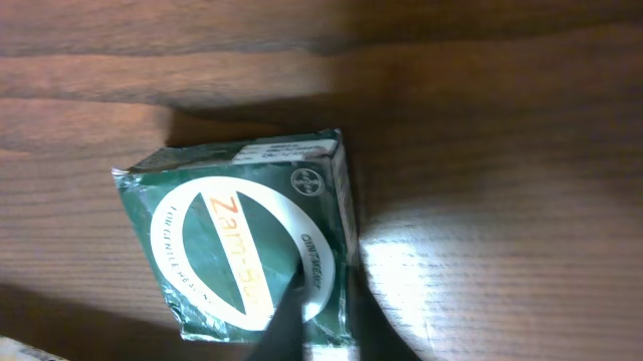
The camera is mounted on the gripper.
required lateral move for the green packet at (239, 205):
left
